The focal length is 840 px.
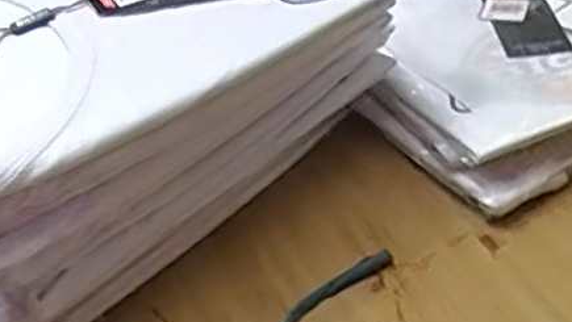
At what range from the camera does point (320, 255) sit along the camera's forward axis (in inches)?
22.47

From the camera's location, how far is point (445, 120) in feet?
2.03

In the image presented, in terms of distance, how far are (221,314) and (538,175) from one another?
239mm

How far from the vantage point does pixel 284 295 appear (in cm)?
55.0

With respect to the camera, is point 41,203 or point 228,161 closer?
point 41,203

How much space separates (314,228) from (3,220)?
0.24m

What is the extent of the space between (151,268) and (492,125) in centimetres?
25.3

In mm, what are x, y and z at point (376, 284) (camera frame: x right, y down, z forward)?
(57, 79, 562)

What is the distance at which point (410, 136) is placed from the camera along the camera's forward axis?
63.4 centimetres

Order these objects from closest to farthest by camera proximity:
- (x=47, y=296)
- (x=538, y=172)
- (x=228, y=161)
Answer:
(x=47, y=296)
(x=228, y=161)
(x=538, y=172)

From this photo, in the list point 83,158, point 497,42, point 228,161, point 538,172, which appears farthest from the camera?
point 497,42

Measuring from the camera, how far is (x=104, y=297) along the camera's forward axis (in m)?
0.54

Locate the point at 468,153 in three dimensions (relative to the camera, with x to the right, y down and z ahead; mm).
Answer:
(122, -6, 589)

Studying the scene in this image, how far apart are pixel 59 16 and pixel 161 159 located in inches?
4.67

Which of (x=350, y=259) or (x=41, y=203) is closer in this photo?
(x=41, y=203)

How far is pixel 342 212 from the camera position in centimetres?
60.1

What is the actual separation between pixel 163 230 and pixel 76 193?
9.5 cm

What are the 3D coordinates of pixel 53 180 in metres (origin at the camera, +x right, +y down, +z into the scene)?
(-0.117, 0.010, 0.418)

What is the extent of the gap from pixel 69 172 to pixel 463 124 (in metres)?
0.30

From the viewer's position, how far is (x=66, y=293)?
48.3 centimetres

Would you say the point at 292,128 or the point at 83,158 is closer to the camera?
the point at 83,158

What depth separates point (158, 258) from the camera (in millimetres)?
564

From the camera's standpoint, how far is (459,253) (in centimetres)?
58.5
